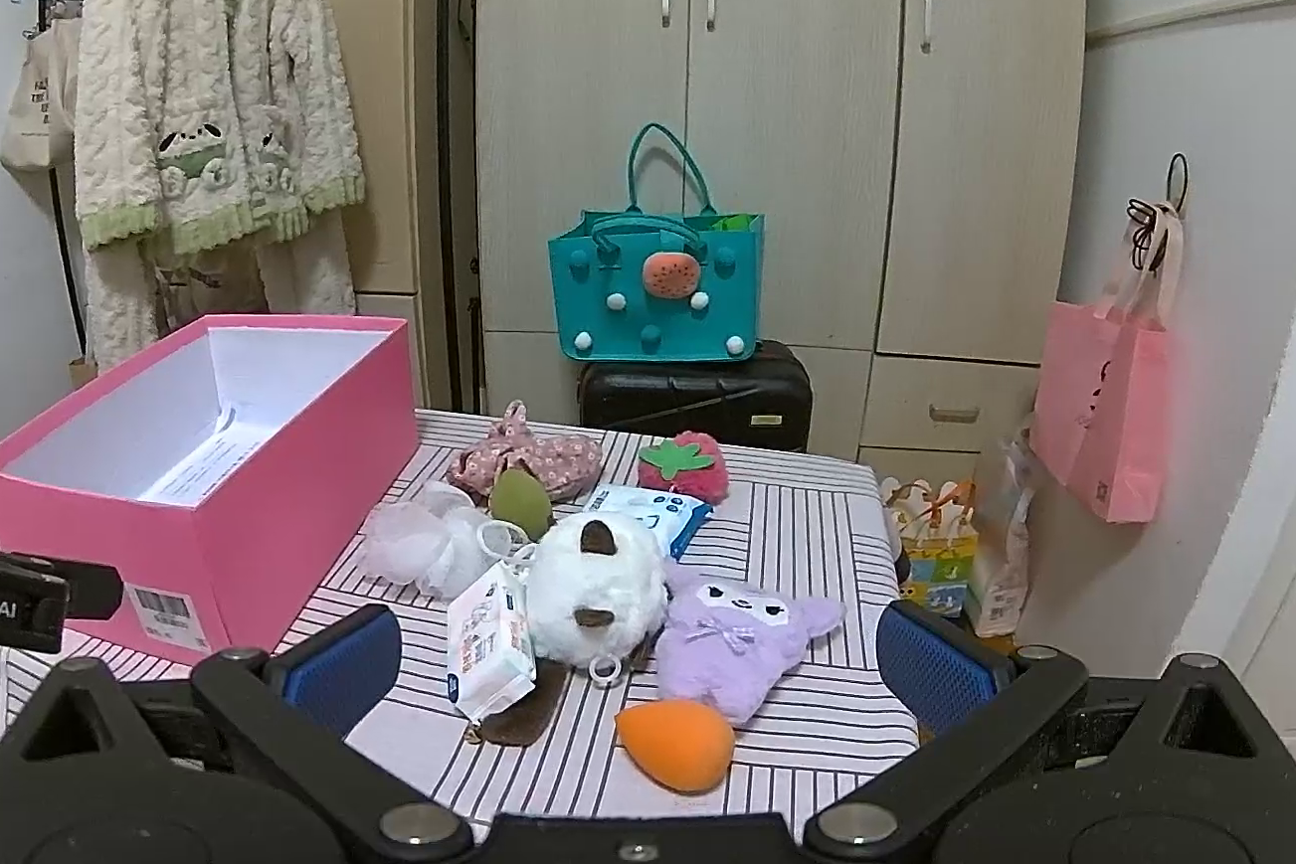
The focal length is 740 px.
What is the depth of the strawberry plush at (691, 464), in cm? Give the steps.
Real span: about 6.7 cm
Endpoints: (637, 451), (728, 474)
Span in the image = sqrt((728 - 637)^2 + (474 - 451)^2) = 94 px
Depth = focal length * real span / span in the image = 740 * 6.7 / 94 = 52.7 cm
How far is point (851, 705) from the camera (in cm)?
35.5
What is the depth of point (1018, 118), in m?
1.042
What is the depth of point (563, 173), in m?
1.165
